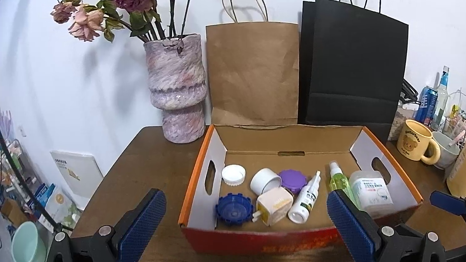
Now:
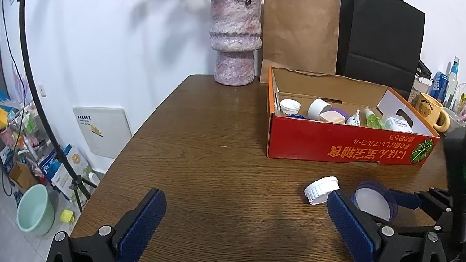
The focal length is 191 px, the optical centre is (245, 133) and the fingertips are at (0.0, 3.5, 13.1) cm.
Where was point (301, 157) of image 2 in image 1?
[230, 254]
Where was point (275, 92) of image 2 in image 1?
[210, 165]
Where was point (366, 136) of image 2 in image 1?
[308, 237]
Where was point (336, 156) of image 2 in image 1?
[273, 251]
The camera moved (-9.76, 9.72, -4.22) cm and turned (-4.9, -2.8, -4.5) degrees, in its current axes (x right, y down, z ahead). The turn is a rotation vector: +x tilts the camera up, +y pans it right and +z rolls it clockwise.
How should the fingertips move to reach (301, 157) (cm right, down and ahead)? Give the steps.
Match in image 1: (230, 254)
Lens distortion: too large to triangulate
Depth by eye ≈ 26.1 cm
Right of the camera ≈ 7.9 cm
Down from the camera ≈ 3.4 cm
From the fingertips = (right, down, depth) - fingertips = (7.9, 3.4, 26.1) - (0.0, 3.5, 13.1) = (7.9, -0.1, 13.0) cm
Between the fingers? no
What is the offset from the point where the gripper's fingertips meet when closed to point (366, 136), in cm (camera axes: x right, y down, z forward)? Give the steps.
Match in image 1: (308, 237)
Lens distortion: too large to triangulate
Depth by eye ≈ 22.4 cm
Right of the camera ≈ 16.4 cm
Down from the camera ≈ 0.3 cm
From the fingertips = (right, down, depth) - fingertips = (16.4, 0.3, 22.4) - (0.0, 3.5, 13.1) = (16.4, -3.2, 9.3) cm
Between the fingers? no
